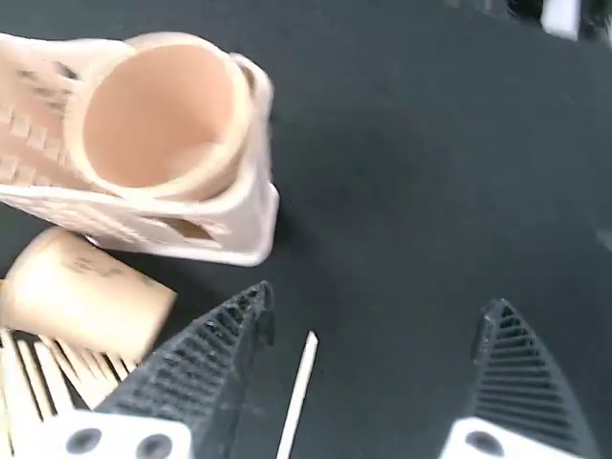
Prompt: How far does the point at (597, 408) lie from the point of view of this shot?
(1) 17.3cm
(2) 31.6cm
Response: (2) 31.6cm

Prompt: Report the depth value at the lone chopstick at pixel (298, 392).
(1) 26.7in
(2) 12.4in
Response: (2) 12.4in

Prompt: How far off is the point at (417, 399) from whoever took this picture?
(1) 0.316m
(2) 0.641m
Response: (1) 0.316m

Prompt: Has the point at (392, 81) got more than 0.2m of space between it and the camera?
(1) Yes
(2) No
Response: (1) Yes

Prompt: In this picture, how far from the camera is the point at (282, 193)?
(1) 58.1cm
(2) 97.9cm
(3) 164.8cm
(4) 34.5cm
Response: (4) 34.5cm

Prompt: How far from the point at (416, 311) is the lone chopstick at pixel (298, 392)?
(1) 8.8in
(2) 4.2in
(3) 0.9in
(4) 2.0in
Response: (2) 4.2in

